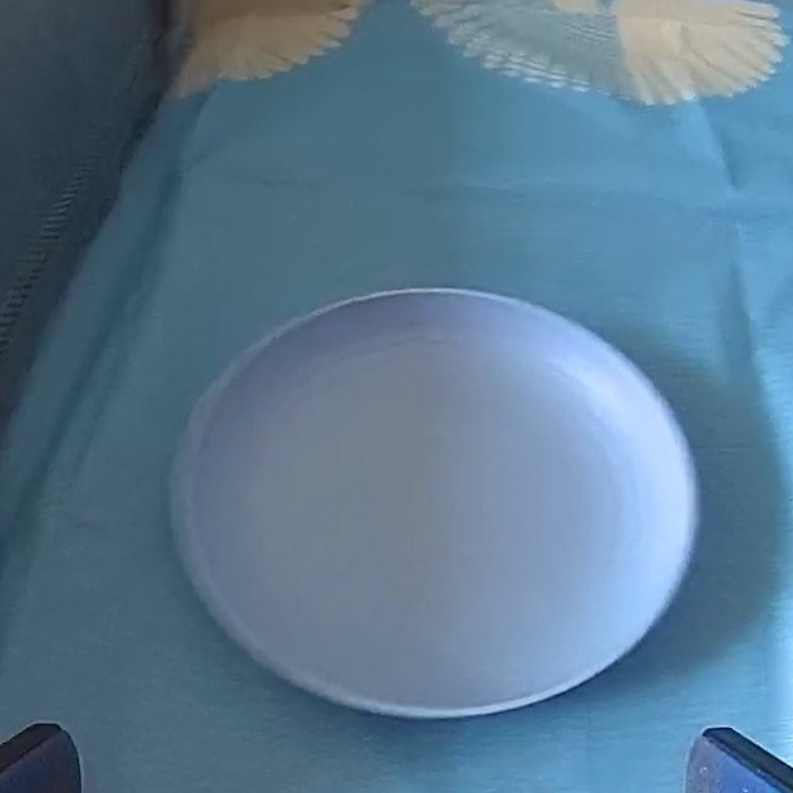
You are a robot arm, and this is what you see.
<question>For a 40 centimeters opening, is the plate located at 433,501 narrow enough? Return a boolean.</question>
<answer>True</answer>
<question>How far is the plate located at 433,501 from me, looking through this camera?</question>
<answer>37.5 centimeters.</answer>
